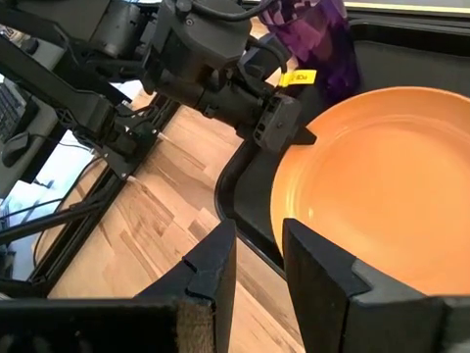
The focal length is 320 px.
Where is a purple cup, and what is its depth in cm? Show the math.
Position in the image: (307, 23)
Edges: (298, 60), (347, 20)
Apparent size = √((347 − 298)² + (60 − 20)²) = 63 px
Physical size ≈ 6.9 cm
Depth = focal length × physical size ÷ apparent size = 320 × 6.9 ÷ 63 = 35.0 cm
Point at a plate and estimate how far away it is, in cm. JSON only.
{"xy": [412, 184], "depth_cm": 35.0}
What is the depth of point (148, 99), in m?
0.735
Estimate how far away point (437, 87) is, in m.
0.380
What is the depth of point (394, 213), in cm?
34.9
